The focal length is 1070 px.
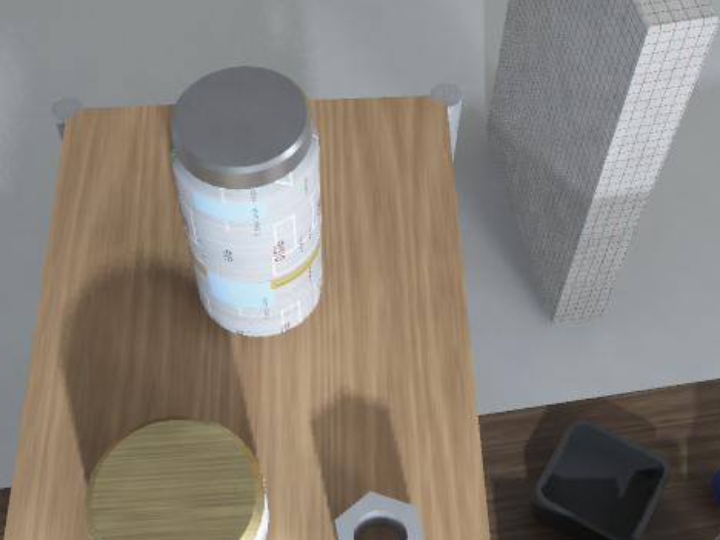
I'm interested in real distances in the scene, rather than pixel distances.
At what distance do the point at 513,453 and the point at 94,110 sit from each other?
729mm

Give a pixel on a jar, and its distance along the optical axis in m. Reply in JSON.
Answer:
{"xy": [250, 197], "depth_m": 0.472}

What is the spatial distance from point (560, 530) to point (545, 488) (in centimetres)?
5.0

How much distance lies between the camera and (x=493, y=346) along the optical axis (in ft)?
7.460

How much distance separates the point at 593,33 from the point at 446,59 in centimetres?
92.5

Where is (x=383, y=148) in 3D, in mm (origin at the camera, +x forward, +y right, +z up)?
(650, 14, 73)

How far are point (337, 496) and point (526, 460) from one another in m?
0.735

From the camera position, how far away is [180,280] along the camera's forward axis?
0.596 metres

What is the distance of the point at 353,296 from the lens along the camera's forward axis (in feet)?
1.942

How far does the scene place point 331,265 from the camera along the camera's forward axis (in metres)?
0.603

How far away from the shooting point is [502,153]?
8.161 ft

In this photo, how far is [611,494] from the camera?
1.205m

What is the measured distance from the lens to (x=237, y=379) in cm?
56.2

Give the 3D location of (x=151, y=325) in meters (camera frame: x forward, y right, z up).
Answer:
(0.579, -0.114, -0.030)

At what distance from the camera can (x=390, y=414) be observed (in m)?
0.552
